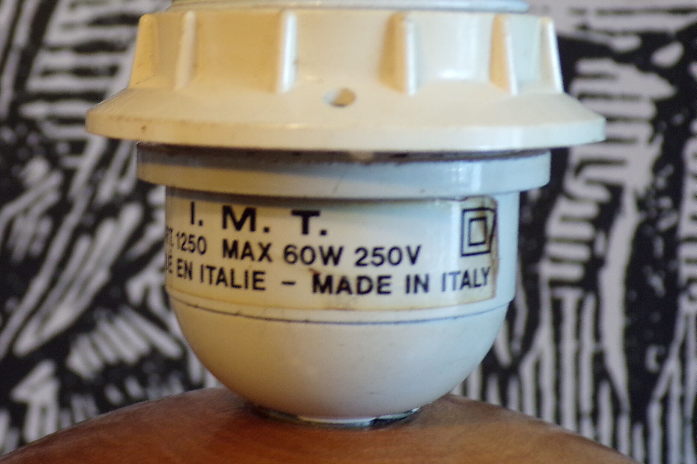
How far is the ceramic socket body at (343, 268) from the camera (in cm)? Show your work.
Opposite edges: (138, 166), (548, 166)
True span ≈ 4.6 cm
Span in the image = 548 - 138 = 410 px
Focal length ≈ 1220 px
Depth = focal length × true span / span in the image = 1220 × 4.6 / 410 = 13.7 cm
